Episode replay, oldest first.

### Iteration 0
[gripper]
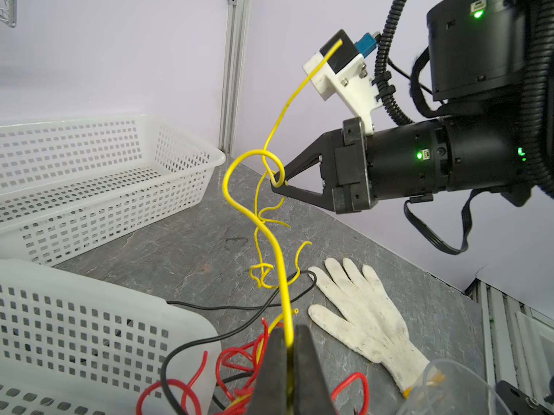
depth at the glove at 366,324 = 36.1 cm.
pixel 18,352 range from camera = 23.7 cm.
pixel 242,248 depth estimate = 44.1 cm.

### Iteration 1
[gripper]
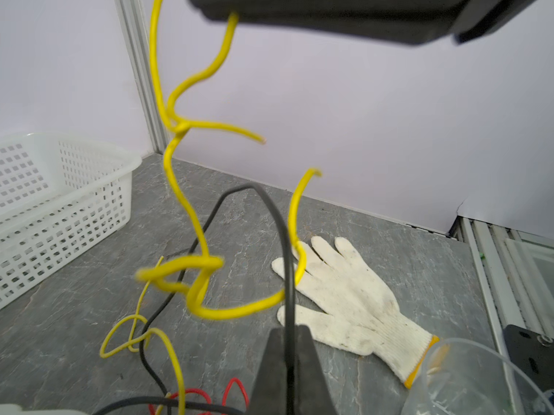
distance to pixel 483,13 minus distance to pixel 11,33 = -33.7 cm.

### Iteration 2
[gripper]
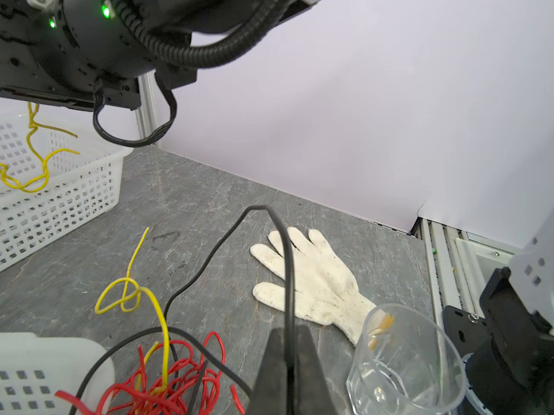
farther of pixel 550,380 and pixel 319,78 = Pixel 319,78.
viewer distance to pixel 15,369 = 16.6 cm.

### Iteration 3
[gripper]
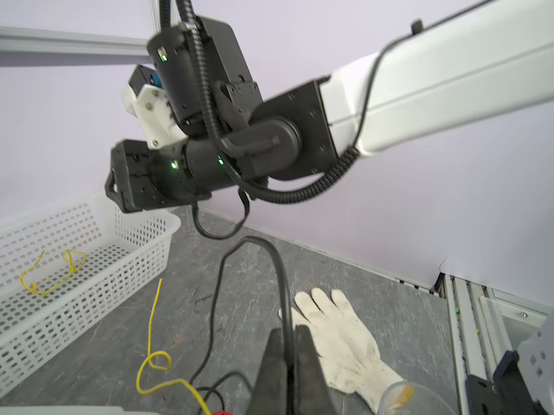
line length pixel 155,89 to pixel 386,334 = 47.3 cm.
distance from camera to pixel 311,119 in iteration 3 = 15.9 cm.

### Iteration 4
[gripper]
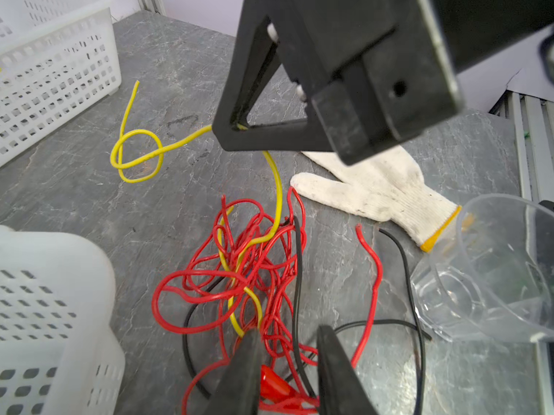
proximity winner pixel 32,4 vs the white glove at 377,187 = The white glove at 377,187.
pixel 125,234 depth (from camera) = 24.4 cm.
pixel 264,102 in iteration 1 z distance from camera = 51.4 cm.
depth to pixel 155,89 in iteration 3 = 26.6 cm.
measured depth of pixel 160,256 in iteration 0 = 39.2 cm.
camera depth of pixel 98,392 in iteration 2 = 15.2 cm.
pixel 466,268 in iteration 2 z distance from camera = 42.1 cm.
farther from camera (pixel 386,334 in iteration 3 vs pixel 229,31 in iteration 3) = Pixel 386,334 in iteration 3.
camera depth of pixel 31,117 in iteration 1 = 44.8 cm.
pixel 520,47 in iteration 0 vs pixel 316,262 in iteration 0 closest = Pixel 520,47 in iteration 0.
